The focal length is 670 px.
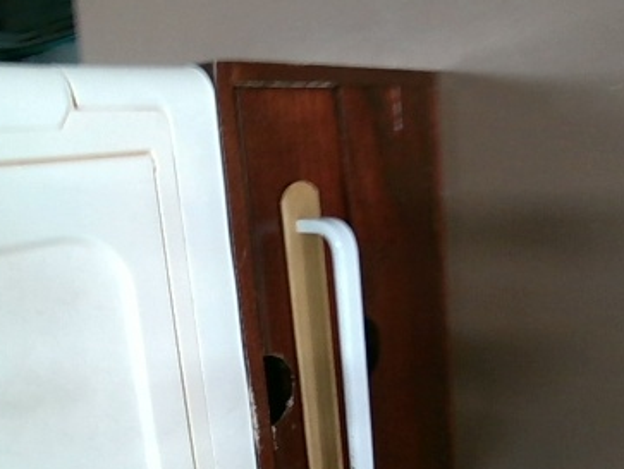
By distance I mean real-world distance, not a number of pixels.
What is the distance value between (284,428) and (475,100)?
0.831 feet

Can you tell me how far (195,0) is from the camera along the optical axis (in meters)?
0.62

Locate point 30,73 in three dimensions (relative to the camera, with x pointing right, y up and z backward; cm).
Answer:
(-11.1, 6.3, -26.7)

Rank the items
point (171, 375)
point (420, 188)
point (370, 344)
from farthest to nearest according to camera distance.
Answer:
point (420, 188)
point (370, 344)
point (171, 375)

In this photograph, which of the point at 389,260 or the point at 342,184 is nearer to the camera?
the point at 342,184

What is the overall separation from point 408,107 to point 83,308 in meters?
0.26

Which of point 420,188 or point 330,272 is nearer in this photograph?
point 330,272

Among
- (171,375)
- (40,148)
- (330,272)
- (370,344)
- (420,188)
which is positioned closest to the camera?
(40,148)

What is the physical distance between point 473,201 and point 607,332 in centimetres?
12.5

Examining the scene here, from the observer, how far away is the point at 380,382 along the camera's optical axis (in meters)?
0.44

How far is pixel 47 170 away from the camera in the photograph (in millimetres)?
267

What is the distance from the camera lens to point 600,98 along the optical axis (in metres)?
0.41

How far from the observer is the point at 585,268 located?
1.410 feet

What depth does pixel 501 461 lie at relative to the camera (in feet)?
1.62

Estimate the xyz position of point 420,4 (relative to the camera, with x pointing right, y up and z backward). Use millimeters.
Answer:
(75, 158, -476)

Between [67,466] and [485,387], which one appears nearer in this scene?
[67,466]

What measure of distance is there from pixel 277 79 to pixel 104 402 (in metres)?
0.19

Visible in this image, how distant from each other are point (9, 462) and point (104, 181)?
0.398 ft

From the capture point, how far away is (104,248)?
0.29m

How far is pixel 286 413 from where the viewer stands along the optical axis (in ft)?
1.23

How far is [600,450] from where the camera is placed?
44.1 cm

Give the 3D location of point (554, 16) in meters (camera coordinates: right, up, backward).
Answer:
(0.148, 0.132, -0.420)

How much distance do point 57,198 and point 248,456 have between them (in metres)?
0.17
